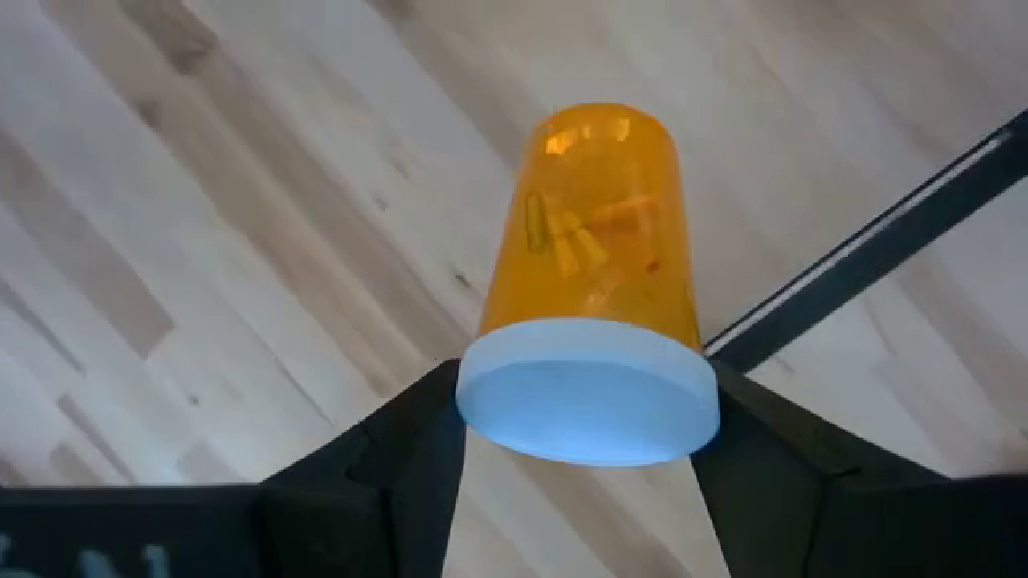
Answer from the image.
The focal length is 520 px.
The estimated depth of the white cap from the camera is 0.081m.
Width-wise, the white cap comes in at 0.042m.
